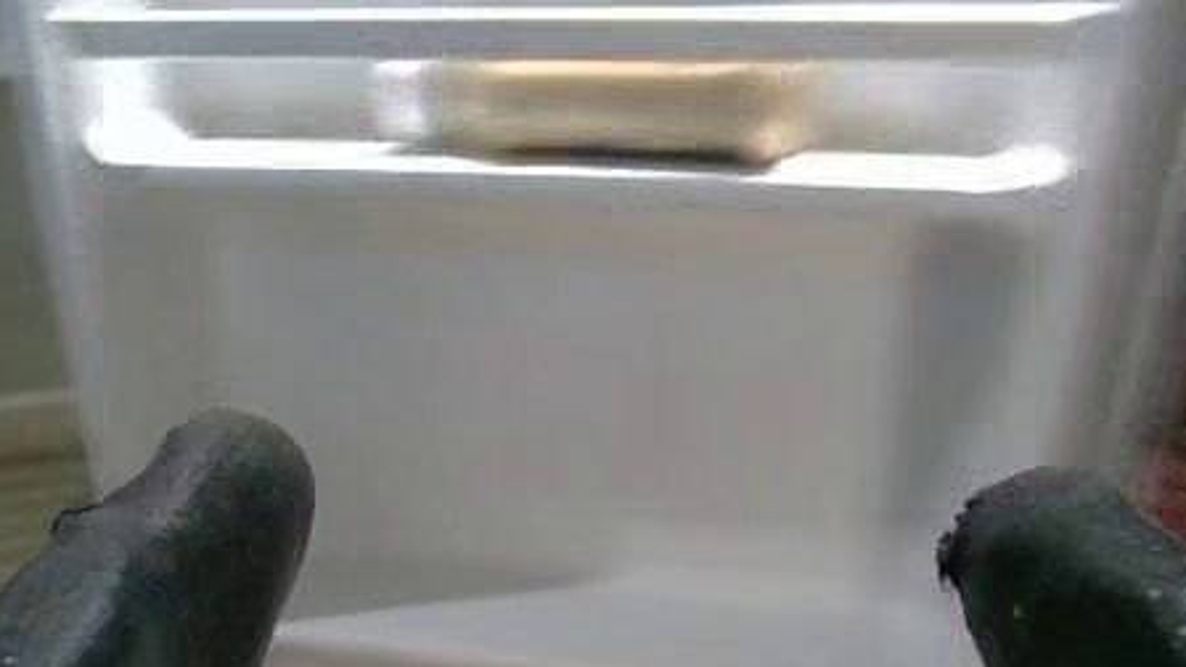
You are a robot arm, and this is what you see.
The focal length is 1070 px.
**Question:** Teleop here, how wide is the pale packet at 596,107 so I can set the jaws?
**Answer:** Best guess: 0.031 meters.

